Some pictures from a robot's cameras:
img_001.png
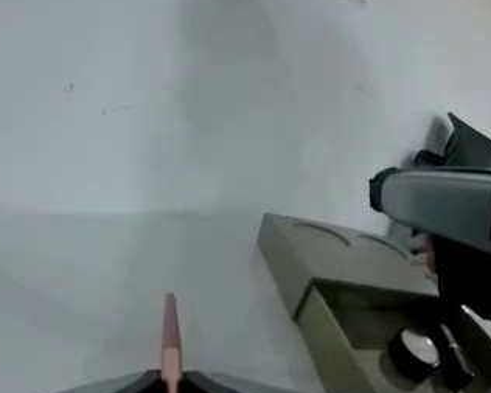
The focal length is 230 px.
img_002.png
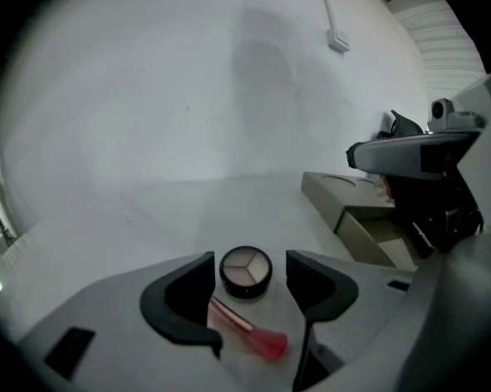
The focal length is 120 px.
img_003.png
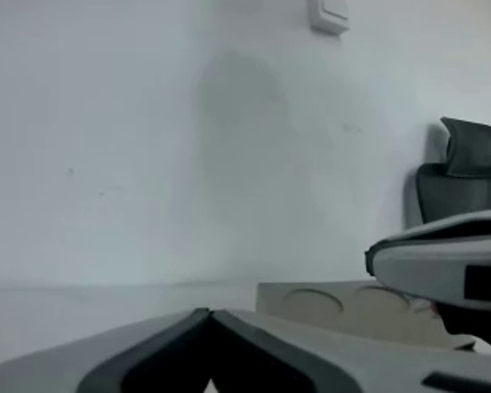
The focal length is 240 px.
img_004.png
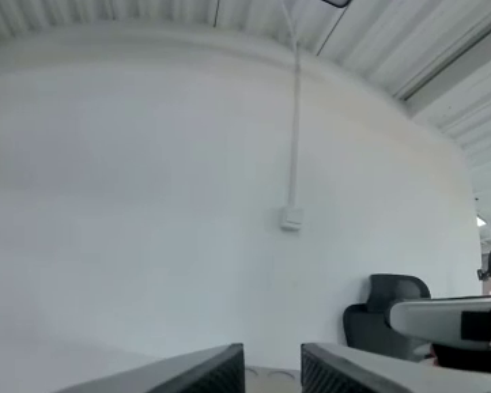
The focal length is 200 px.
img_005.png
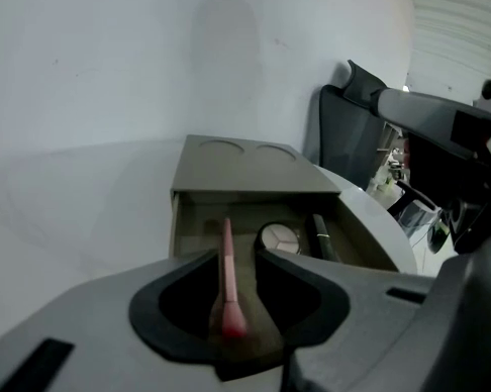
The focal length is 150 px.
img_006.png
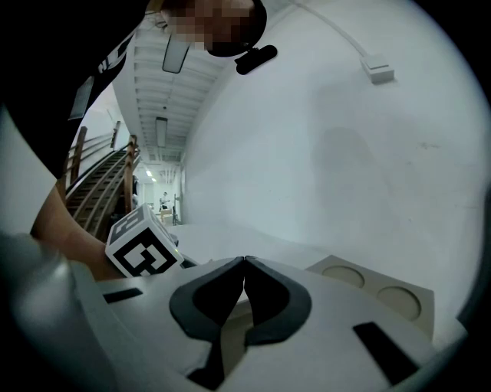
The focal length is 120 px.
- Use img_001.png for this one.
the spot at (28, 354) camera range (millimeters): 92
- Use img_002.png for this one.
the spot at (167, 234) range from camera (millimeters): 168
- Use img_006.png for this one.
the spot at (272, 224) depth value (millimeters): 510
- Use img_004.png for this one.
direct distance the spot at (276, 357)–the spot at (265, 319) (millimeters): 161
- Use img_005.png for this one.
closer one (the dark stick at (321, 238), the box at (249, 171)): dark stick
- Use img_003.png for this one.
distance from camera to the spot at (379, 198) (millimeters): 582
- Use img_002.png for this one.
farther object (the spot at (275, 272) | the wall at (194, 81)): wall at (194, 81)
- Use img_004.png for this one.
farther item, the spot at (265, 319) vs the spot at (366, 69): spot at (366, 69)
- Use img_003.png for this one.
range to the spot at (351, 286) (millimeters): 344
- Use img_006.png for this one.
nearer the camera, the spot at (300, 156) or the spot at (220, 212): spot at (300, 156)
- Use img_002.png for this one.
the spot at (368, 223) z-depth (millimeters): 158
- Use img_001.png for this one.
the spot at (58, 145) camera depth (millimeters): 309
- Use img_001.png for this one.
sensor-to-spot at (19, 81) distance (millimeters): 263
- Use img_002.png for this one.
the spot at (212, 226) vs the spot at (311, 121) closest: spot at (212, 226)
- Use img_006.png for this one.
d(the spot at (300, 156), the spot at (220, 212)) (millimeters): 760
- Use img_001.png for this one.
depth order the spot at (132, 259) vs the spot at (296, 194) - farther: spot at (296, 194)
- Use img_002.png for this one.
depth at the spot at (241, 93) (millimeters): 291
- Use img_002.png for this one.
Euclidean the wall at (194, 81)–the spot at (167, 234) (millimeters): 385
